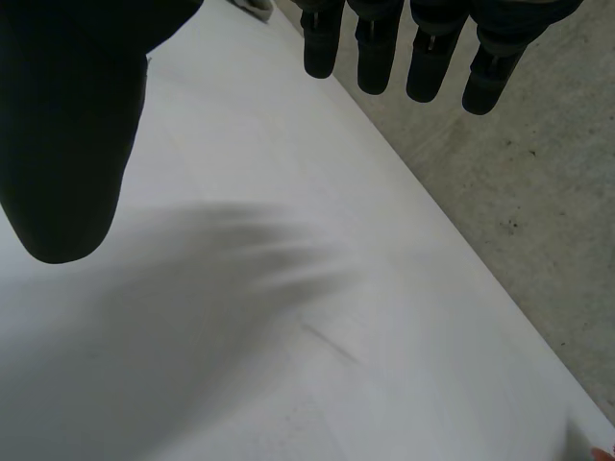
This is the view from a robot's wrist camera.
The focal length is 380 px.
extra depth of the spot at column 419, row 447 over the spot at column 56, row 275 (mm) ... 74
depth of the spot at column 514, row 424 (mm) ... 320
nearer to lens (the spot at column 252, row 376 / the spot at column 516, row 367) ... spot at column 252, row 376
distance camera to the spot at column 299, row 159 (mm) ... 370
